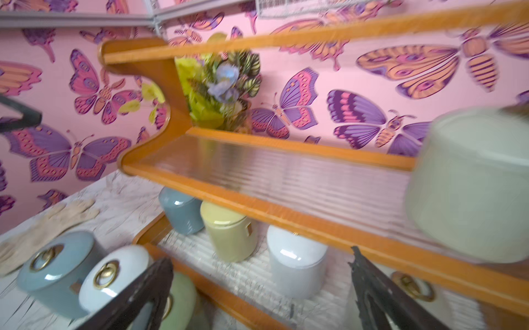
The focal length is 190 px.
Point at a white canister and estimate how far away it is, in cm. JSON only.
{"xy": [467, 195], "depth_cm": 11.5}
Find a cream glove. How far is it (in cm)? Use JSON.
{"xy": [63, 217], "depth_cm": 43.5}
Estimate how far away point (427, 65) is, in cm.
42.1
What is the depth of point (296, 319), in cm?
23.8
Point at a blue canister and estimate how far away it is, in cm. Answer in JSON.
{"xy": [52, 275], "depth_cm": 22.9}
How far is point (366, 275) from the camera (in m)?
0.083
